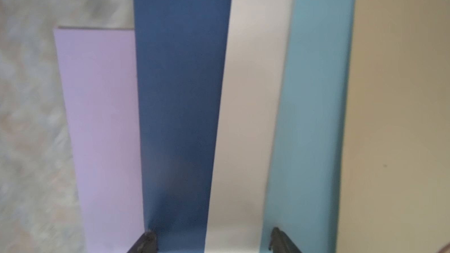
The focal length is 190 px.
Q: Sideways adjustment for the cream envelope at [415, 239]? I need it in cm.
A: 9.3 centimeters to the right
